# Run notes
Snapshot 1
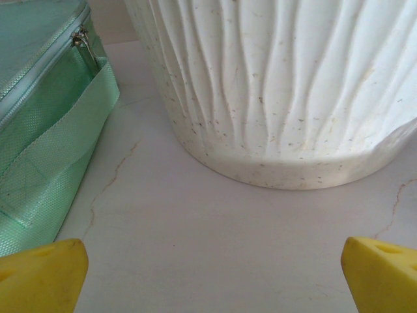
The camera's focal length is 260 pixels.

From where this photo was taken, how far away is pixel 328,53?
99 mm
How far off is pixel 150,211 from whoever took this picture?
183 mm
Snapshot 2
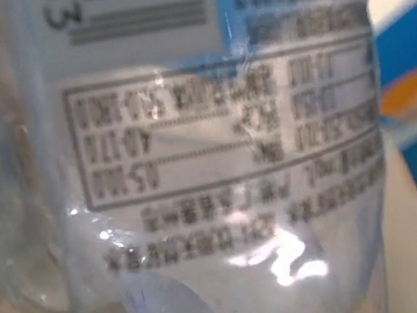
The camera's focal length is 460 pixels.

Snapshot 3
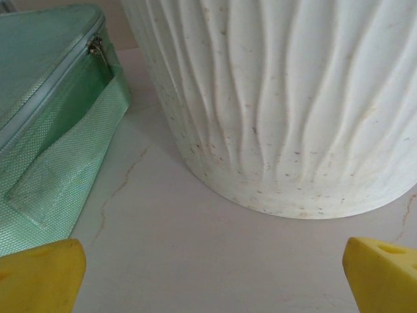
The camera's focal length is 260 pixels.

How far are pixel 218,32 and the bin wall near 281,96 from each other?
34 mm
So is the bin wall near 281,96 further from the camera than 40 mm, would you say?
yes
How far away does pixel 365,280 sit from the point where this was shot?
81 mm
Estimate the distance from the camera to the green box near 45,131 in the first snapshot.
159 mm
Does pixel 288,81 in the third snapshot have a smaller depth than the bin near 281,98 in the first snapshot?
yes
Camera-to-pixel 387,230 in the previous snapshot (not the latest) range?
866 mm
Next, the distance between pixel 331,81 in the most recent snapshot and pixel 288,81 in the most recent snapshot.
15 mm
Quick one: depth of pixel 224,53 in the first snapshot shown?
111 mm
